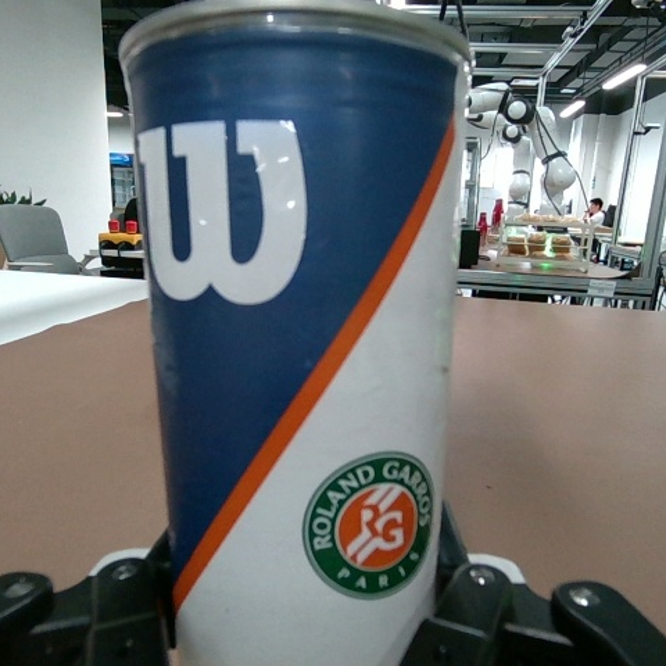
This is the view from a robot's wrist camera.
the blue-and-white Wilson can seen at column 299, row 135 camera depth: 0.085 meters
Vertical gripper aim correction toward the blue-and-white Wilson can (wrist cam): Up
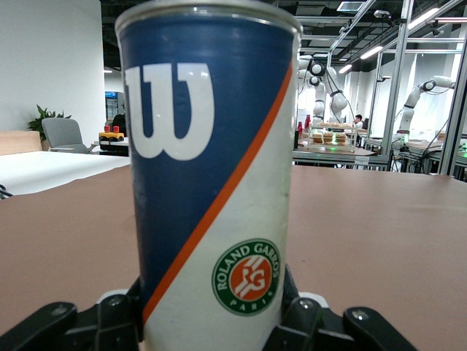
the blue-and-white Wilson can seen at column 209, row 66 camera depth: 0.085 meters
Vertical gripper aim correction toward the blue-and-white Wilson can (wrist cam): Up
